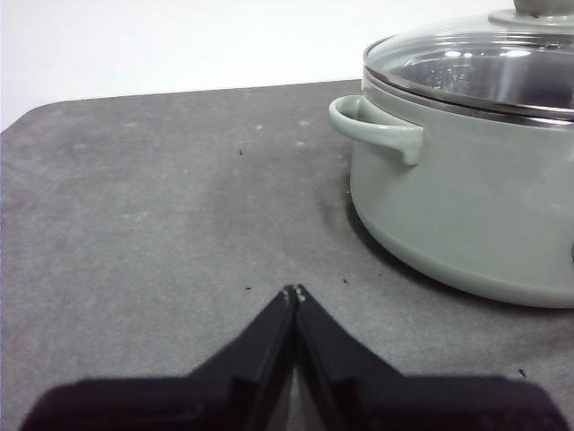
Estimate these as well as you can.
The steamer at (467, 180) lies at roughly 22.8 cm from the camera.
The depth at the spot at pixel (204, 277) is 31.3 cm.
From the lens, the spot at pixel (92, 314) is about 28.4 cm away.
